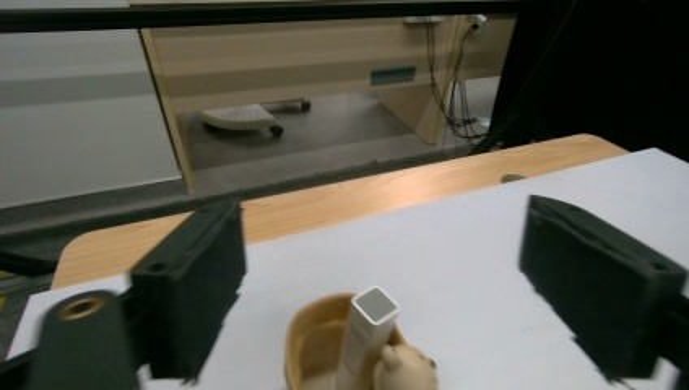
1. which of the spot at pixel column 452, row 116 and the spot at pixel column 47, row 228 does the camera see from farther away
1: the spot at pixel column 47, row 228 2: the spot at pixel column 452, row 116
2
2. Estimate the distance between the camera and the spot at pixel column 181, row 205.
1: 84 cm 2: 133 cm 3: 52 cm 4: 213 cm
2
3. what depth is the spot at pixel column 520, row 122 at
1: 237 cm 2: 145 cm
2
4. So is the spot at pixel column 311, row 90 further from the camera than 260 cm, would you say?
1: No 2: Yes
1
5. What is the distance between the camera and the spot at pixel column 311, row 67?
1: 132 cm 2: 271 cm
1
